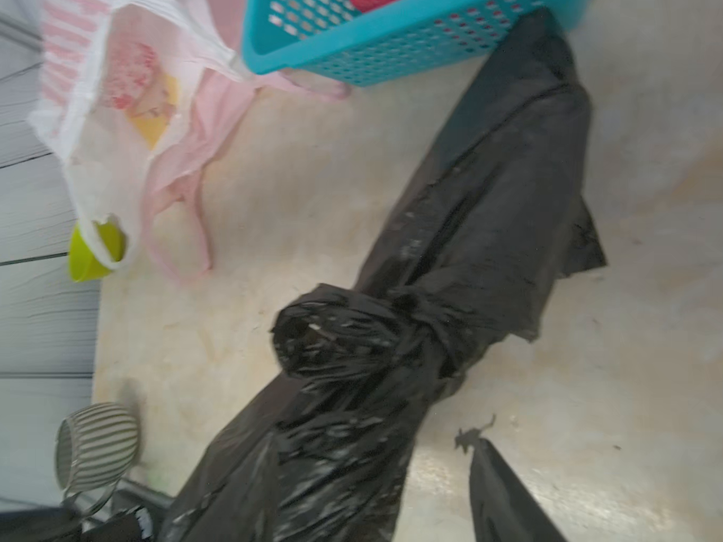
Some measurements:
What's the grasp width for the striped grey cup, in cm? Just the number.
10.2
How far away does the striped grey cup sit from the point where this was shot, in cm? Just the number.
45.4
